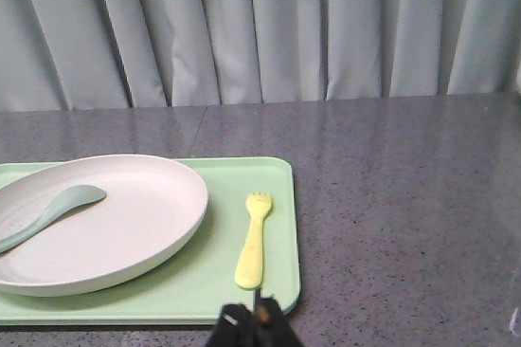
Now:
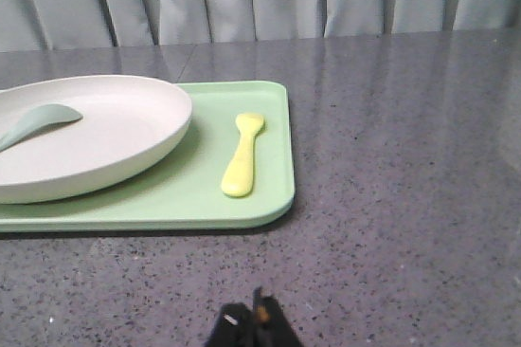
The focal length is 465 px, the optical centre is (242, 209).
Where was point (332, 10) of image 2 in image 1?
[334, 77]
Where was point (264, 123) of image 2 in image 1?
[272, 205]
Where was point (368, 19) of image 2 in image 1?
[367, 83]
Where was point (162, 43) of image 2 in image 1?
[175, 104]
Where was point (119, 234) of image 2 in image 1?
[146, 328]
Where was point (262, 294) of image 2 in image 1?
out of view
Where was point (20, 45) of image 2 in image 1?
[42, 105]
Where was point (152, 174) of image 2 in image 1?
[173, 261]
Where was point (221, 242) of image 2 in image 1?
hidden
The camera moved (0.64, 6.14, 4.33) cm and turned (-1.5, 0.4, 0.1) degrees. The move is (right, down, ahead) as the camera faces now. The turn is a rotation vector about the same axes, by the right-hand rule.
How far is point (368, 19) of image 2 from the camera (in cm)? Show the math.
Same point in image 1: (367, 83)
Lens distortion: small
Without the rotation = (367, 83) rotated by (1.5, -0.4, -0.1) degrees = (364, 70)
Parallax in y = 70 - 19 = 51 px
Pixels from centre = 70 - 209 = -139 px
Depth = (focal length × move down - pixels from centre × move ahead) / parallax = (465 × 6.14 - (-139) × 4.33) / 51 = (2855.1 - (-601.87)) / 51 = 3456.97 / 51 = 67.8 cm
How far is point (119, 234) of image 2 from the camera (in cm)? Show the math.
Same point in image 1: (146, 328)
Lens distortion: small
Without the rotation = (146, 328) rotated by (1.5, -0.4, -0.1) degrees = (143, 315)
Parallax in y = 315 - 234 = 81 px
Pixels from centre = 315 - 209 = 106 px
Depth = (focal length × move down - pixels from centre × move ahead) / parallax = (465 × 6.14 - 106 × 4.33) / 81 = (2855.1 - 458.98) / 81 = 2396.12 / 81 = 29.6 cm
